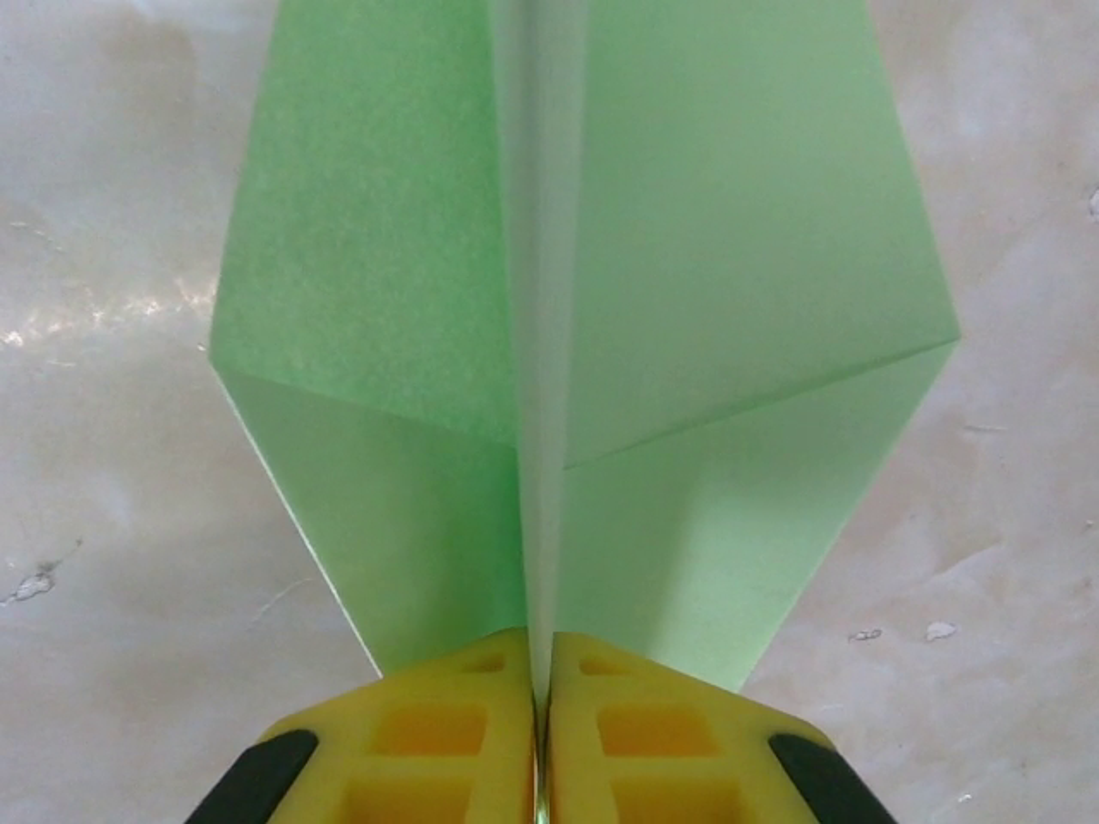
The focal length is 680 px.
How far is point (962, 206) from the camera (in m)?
0.109
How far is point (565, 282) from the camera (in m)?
0.098
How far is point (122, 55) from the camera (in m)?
0.081
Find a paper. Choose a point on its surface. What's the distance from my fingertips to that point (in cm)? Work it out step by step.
Where the fingertips would meet: pixel (543, 664), depth ~ 9.4 cm
Paper: pixel (586, 327), depth ~ 10.0 cm
Ahead = object depth - fingertip depth = 10.0 - 9.4 = 0.6 cm
Right of the fingertips ~ 0.6 cm
Down from the fingertips ~ -4.8 cm
Straight-line distance = sqrt(ahead**2 + right**2 + down**2) = sqrt(0.6**2 + 0.6**2 + (-4.8)**2) = 4.9 cm
